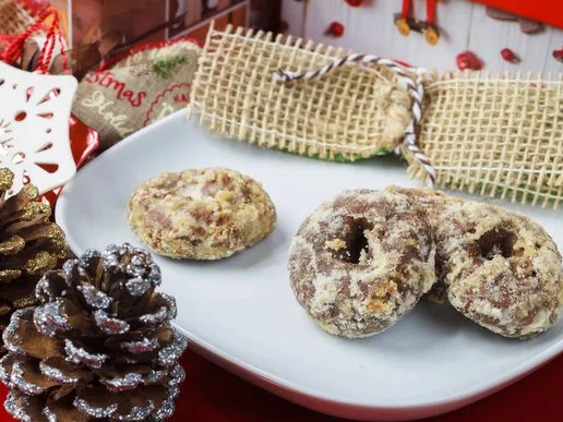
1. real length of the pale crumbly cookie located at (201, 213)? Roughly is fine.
It's 50 mm long.
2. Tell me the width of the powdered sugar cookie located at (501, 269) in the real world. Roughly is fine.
49 mm, roughly.
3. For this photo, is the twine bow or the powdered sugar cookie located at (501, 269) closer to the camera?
That would be the powdered sugar cookie.
